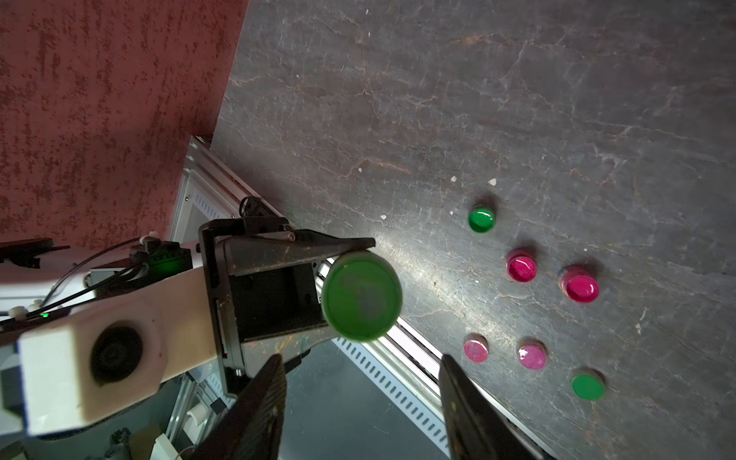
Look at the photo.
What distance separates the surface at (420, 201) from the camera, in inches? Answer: 14.9 in.
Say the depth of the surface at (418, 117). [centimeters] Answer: 36.3 cm.
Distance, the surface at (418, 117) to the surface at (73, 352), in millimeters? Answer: 374 mm.
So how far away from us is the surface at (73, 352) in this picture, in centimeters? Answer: 8.0 cm.
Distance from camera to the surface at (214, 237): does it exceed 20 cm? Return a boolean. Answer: False
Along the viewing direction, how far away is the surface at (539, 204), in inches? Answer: 12.4 in.
